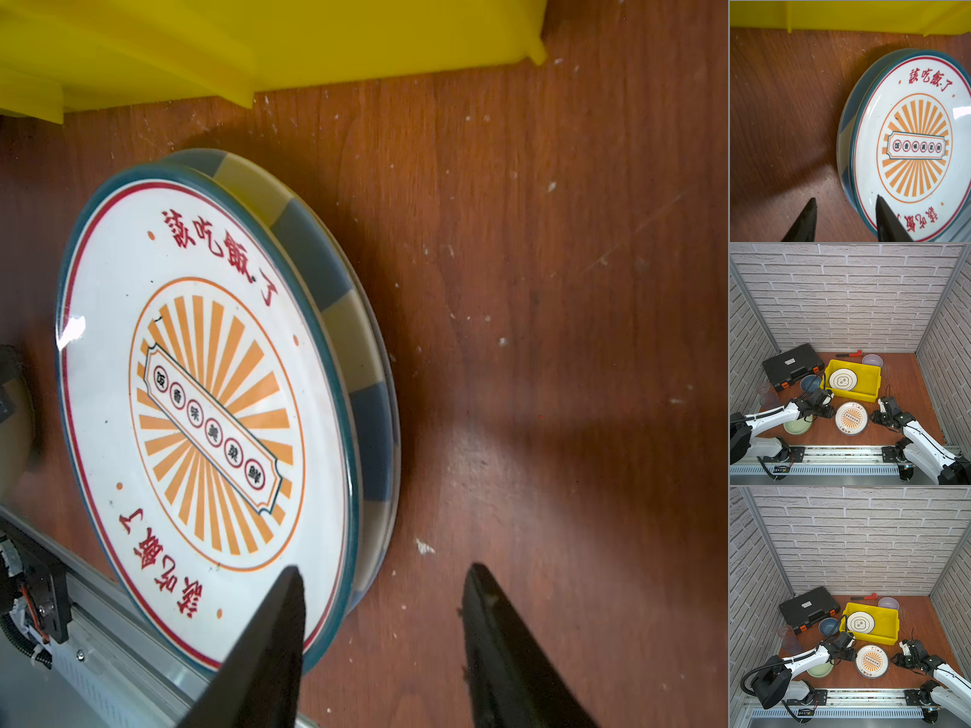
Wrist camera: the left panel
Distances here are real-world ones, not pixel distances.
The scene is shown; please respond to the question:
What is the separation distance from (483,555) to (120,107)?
10.36 inches

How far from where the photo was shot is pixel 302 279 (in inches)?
4.78

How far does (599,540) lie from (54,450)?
0.392m

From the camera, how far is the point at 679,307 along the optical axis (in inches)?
3.74

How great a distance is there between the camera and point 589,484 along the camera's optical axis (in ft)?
0.371

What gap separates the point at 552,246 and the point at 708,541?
3.16 inches

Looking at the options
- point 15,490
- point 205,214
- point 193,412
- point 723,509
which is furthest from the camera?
point 15,490

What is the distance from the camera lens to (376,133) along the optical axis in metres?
0.134

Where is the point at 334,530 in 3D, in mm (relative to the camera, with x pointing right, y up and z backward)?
(-9, -48, -130)

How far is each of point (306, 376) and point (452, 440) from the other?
0.052 metres

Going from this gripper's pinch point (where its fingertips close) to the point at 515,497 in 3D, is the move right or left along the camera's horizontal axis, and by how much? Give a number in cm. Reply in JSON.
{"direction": "right", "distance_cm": 4.4}

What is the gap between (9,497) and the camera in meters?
0.432

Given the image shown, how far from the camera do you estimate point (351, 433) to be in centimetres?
11.8

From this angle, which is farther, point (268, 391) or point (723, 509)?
point (268, 391)

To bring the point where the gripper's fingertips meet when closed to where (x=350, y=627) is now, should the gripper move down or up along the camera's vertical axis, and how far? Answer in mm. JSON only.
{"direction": "down", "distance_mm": 56}

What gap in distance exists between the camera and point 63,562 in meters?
0.369

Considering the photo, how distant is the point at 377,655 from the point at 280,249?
0.505 feet

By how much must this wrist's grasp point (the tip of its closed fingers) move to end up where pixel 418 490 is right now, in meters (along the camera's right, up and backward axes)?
(0.016, 0.006, -0.050)

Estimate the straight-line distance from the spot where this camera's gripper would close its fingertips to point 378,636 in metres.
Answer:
0.091

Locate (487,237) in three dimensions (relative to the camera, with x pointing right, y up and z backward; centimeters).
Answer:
(3.6, 3.5, -11.9)

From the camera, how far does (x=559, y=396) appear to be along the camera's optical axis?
4.49 inches

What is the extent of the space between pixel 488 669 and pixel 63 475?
37.3cm

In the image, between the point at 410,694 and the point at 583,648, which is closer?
the point at 583,648

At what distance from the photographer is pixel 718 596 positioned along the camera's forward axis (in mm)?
100

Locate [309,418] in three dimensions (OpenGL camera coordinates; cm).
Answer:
(-1.9, -1.7, -14.6)

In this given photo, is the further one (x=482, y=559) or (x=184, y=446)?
(x=184, y=446)

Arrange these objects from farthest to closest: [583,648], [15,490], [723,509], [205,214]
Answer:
1. [15,490]
2. [205,214]
3. [583,648]
4. [723,509]
